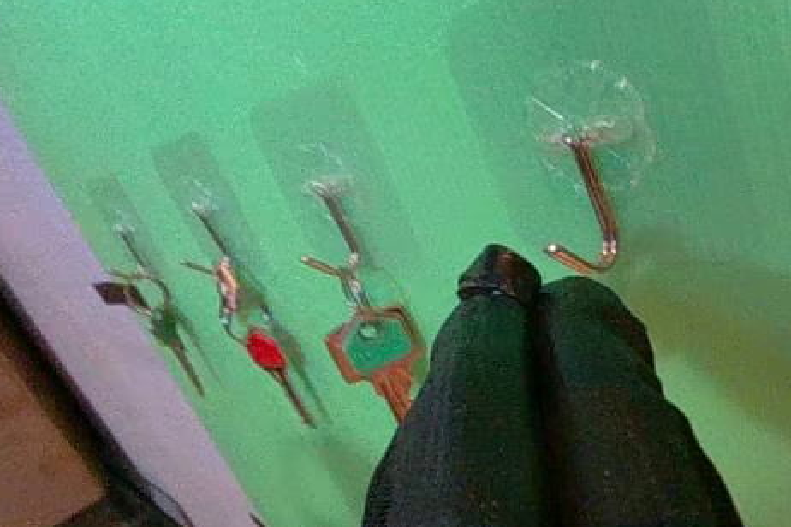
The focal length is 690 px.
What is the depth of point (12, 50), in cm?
30.9
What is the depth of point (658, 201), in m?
0.117
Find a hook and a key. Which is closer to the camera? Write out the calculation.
Hook: pixel (581, 144), depth ≈ 12.2 cm
Key: pixel (375, 346), depth ≈ 19.1 cm
Comparison: 12.2 < 19.1
Answer: hook
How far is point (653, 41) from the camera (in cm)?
10.4
